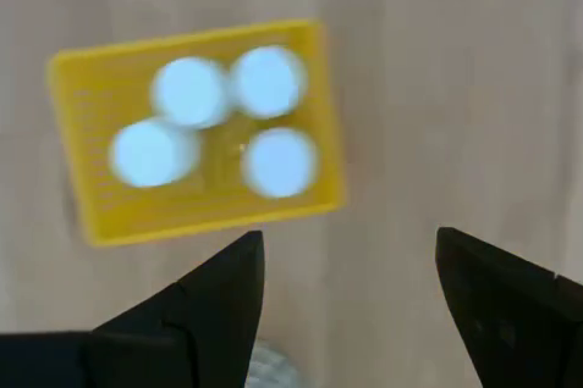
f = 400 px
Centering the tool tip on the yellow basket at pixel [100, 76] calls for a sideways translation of 14.2cm left.
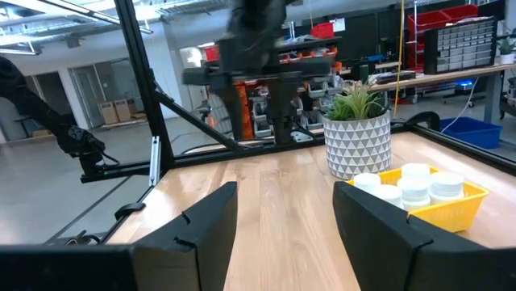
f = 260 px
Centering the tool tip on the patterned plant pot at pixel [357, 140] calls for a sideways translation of 17.4cm right.
